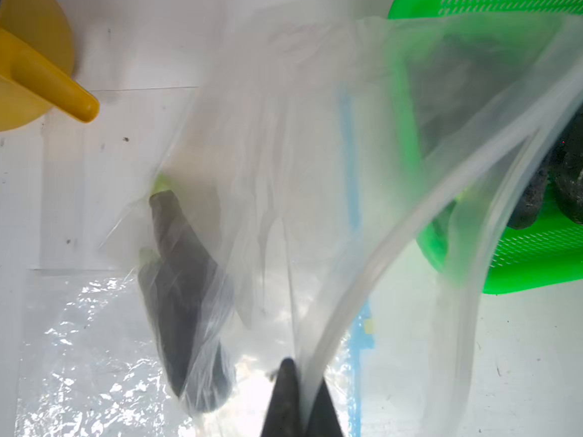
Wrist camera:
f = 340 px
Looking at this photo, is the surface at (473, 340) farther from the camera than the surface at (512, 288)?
Yep
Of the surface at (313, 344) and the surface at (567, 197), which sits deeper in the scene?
Farther: the surface at (567, 197)
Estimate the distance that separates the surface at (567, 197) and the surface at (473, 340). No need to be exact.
Best guess: 17cm.
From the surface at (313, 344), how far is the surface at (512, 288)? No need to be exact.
They're about 26cm apart.
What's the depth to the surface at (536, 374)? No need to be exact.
Approximately 38cm.
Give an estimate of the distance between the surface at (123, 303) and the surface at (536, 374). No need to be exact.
It's about 44cm.
